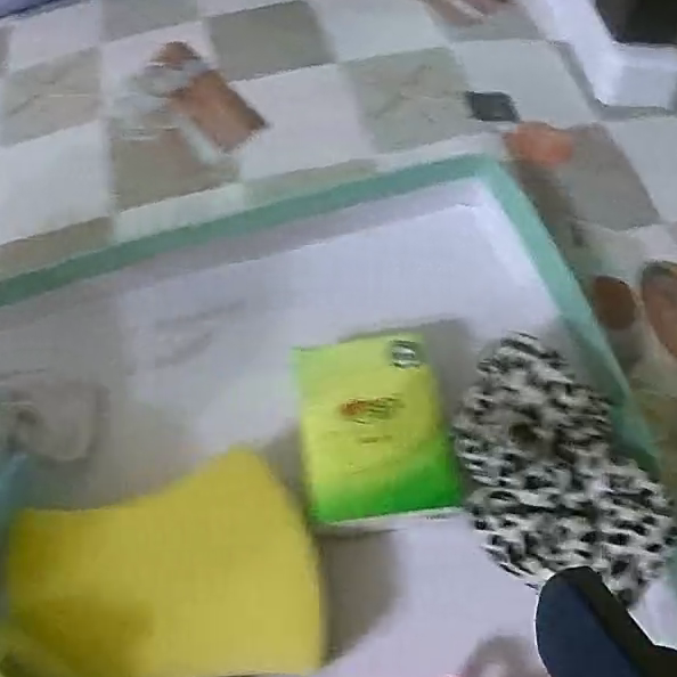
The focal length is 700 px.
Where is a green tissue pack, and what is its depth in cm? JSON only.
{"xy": [368, 431], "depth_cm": 22.1}
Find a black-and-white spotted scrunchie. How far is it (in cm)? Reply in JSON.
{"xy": [564, 484], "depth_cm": 20.0}
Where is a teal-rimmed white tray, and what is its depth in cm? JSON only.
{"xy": [544, 252], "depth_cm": 24.3}
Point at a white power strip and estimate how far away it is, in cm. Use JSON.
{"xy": [631, 75], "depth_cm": 29.3}
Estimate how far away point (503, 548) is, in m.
0.21
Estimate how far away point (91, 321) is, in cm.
28.5
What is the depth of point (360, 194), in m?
0.27
